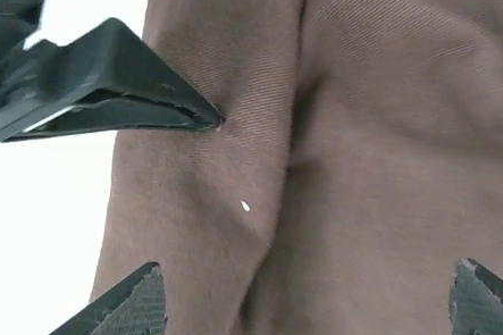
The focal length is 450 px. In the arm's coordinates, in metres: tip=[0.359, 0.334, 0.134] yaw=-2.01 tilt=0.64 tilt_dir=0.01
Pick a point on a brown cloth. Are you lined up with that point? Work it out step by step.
Brown cloth: at (426, 63)
Going straight down, the gripper lands at: (380, 228)
Error right in the picture ≈ 0.021 m
Error up in the picture ≈ 0.073 m
Picture right, in the arm's axes = (cos(yaw), sin(yaw)) = (cos(-2.01), sin(-2.01)) = (-0.425, -0.905)
Picture up, in the arm's axes = (-sin(yaw), cos(yaw)) = (0.905, -0.425)
Move = error right · picture right + error up · picture up = 0.021 · (-0.425, -0.905) + 0.073 · (0.905, -0.425) = (0.057, -0.050) m
New position = tip + move = (0.359, 0.334) + (0.057, -0.050) = (0.416, 0.284) m
Distance to move = √(0.057² + (-0.050)²) = 0.076 m
Lined up (within 0.02 m)? 0.076 ≥ 0.02, so no
